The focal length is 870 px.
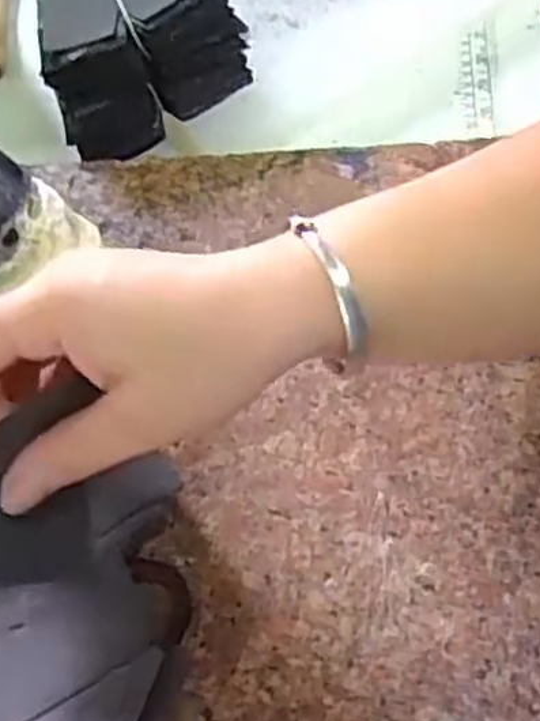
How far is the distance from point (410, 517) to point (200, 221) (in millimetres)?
199

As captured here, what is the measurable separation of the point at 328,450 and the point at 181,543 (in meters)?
0.075

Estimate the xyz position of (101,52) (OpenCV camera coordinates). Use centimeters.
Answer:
(-8.7, -16.0, 46.9)

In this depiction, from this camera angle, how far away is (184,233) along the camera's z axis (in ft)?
1.529

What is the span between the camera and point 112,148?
0.505 meters

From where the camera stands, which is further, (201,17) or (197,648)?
(201,17)

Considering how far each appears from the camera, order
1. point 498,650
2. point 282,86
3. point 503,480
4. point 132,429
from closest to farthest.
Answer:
point 132,429 → point 498,650 → point 503,480 → point 282,86

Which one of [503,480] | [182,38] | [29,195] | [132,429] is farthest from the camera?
[182,38]

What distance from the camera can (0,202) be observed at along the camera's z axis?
0.389m

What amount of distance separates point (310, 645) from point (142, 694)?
7.6 cm

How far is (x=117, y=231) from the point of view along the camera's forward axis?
0.474 meters

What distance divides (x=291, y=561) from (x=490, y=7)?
0.406 meters

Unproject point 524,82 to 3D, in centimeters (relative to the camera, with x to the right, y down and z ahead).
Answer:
(16.1, -17.6, 54.9)

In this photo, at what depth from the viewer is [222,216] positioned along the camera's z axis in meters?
0.467

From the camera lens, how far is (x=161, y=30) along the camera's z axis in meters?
0.467

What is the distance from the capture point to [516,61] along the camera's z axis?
561mm

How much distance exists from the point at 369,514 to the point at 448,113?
0.947ft

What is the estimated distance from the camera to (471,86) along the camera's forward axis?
21.41 inches

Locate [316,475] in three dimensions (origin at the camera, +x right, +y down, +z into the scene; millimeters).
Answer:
(20, 51, 382)

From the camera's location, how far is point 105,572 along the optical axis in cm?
34.0

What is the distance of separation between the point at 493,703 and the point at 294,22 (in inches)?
16.41

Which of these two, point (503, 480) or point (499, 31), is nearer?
point (503, 480)
